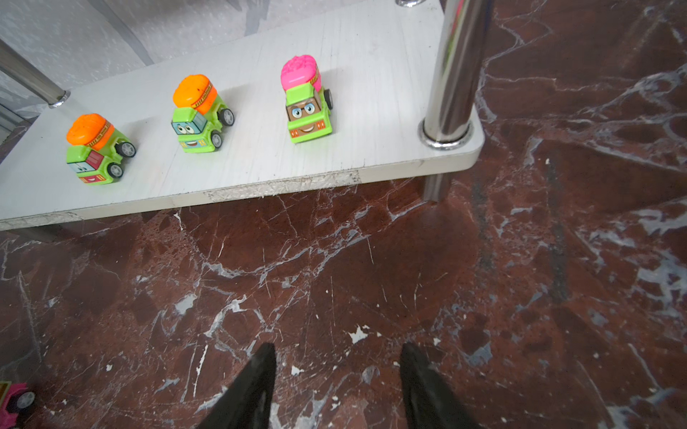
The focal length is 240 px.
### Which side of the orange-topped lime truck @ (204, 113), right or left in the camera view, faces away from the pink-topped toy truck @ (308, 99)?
left

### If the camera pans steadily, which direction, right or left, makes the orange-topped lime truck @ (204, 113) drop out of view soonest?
right

